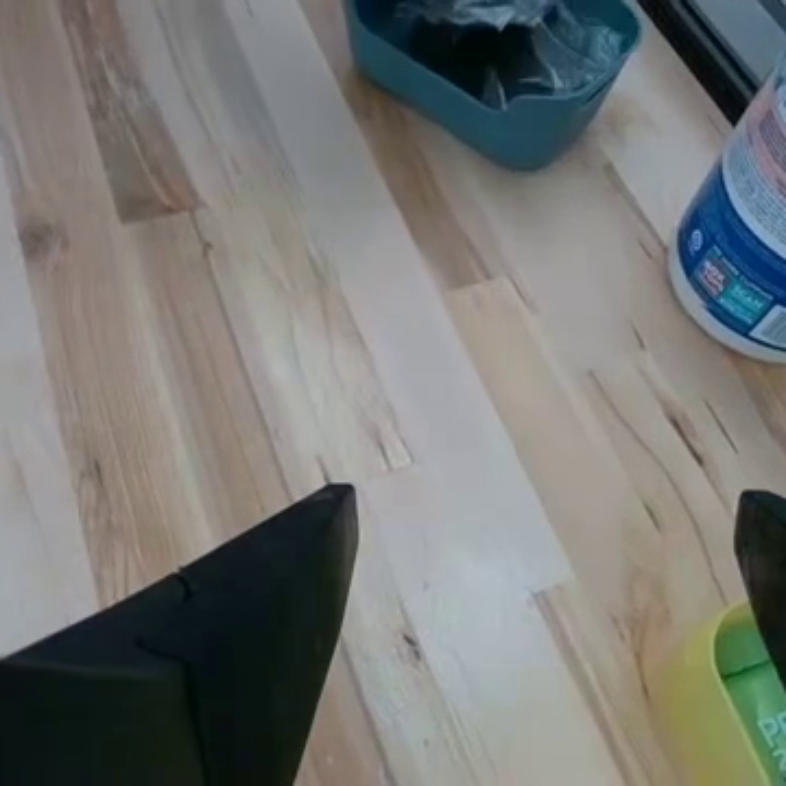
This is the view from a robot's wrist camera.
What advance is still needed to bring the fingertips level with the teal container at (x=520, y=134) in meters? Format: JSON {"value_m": 0.296}
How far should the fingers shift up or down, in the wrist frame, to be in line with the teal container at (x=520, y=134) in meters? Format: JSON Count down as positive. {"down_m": -0.055}
